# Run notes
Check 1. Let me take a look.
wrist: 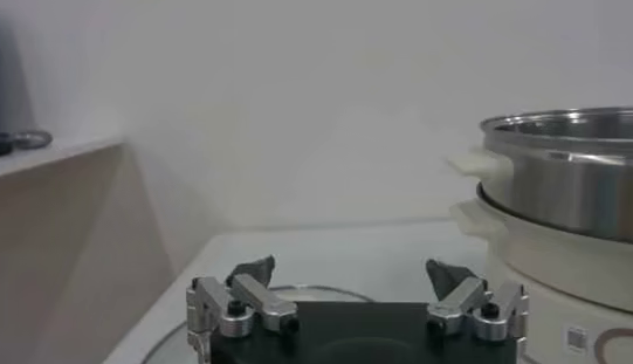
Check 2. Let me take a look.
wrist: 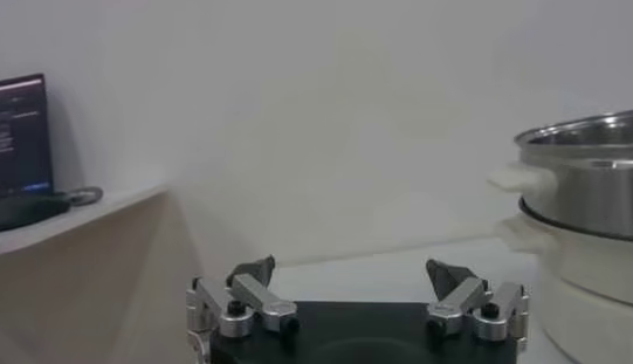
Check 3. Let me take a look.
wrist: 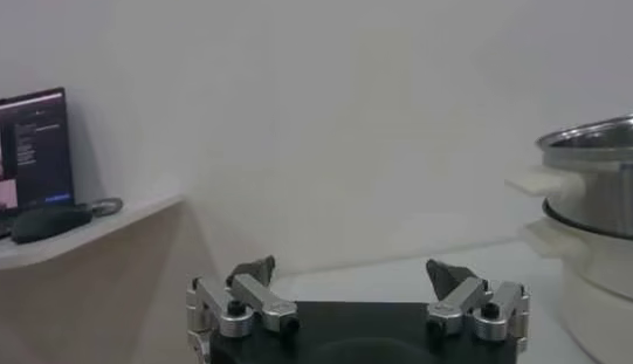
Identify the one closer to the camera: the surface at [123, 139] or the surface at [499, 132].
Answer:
The nearer one is the surface at [499, 132].
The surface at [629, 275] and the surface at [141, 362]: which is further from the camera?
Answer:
It's the surface at [141, 362].
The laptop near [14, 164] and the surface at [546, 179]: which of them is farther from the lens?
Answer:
Probably the laptop near [14, 164].
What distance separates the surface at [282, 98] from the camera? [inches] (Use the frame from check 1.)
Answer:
Close to 29 inches.
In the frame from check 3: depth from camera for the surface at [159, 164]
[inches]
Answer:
32 inches, roughly.
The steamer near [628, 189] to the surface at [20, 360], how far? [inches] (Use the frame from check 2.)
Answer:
48 inches or so.
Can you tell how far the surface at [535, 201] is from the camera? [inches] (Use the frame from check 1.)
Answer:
The depth is 12 inches.
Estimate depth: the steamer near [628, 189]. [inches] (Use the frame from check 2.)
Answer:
10 inches, roughly.
